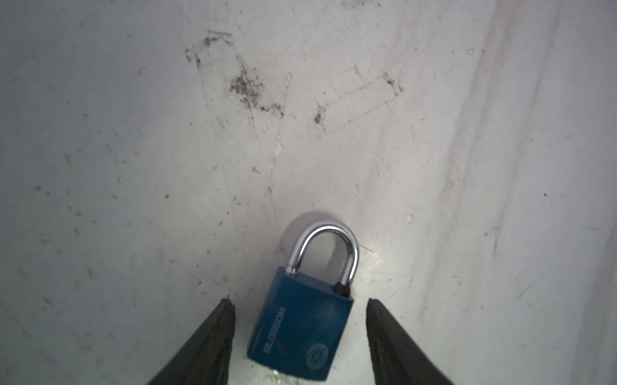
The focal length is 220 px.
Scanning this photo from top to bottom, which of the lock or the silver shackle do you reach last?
the lock
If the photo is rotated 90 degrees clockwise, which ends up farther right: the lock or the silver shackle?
the silver shackle
